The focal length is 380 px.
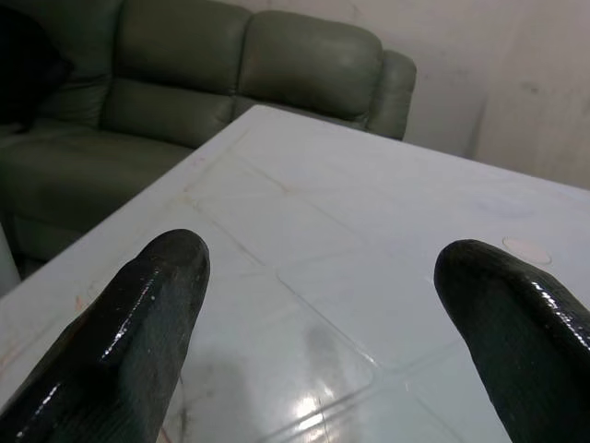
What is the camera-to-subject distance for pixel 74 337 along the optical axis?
5.9 centimetres

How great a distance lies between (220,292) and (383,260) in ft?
0.475

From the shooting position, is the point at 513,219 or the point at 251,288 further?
the point at 513,219

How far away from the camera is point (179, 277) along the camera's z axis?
0.078m

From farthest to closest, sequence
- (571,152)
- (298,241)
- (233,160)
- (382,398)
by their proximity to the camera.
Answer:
(571,152), (233,160), (298,241), (382,398)

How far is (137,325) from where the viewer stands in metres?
0.062

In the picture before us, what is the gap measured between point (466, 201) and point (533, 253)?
0.126 metres

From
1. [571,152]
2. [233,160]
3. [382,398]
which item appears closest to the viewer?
[382,398]

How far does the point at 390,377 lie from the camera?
0.659ft

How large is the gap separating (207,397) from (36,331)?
88 mm

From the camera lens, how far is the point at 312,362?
199 millimetres

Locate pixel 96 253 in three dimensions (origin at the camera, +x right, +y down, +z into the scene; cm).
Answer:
(-13.0, 2.1, 23.6)

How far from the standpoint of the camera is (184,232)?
0.324 ft

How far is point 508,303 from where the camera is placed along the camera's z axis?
0.240 feet

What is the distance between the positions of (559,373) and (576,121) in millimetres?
1192

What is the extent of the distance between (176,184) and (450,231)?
0.943 ft

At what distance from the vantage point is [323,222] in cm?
35.0

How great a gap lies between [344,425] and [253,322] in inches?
2.92

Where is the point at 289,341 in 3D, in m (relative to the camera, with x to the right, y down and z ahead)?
(-0.006, 0.067, 0.209)

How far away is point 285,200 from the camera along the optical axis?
1.232ft

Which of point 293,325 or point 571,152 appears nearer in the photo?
point 293,325

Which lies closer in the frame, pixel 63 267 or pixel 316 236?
pixel 63 267

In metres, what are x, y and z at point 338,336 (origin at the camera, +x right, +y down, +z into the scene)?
(0.024, 0.069, 0.220)
